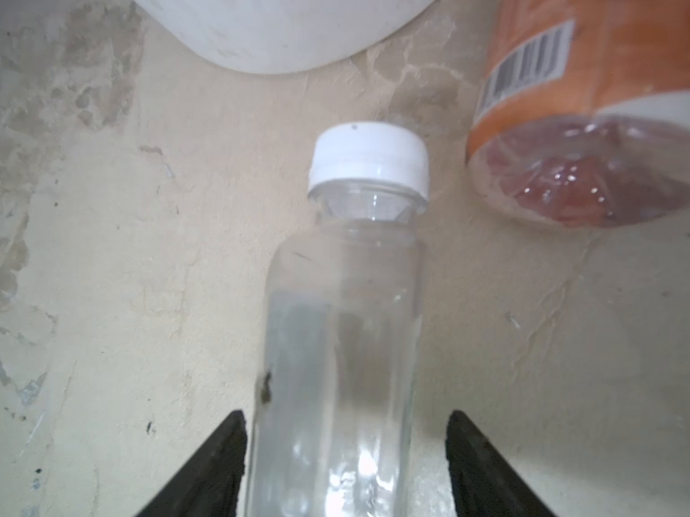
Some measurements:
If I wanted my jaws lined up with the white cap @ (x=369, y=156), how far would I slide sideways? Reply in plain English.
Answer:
Measured left/right from the fingertips, the white cap @ (x=369, y=156) sits 8 mm right.
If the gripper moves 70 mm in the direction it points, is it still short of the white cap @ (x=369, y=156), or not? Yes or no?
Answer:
no
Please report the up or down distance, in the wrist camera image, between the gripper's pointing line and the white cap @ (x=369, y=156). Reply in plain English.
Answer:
In the tool frame, the up-or-down offset from the tool line to the white cap @ (x=369, y=156) is 74 mm up.
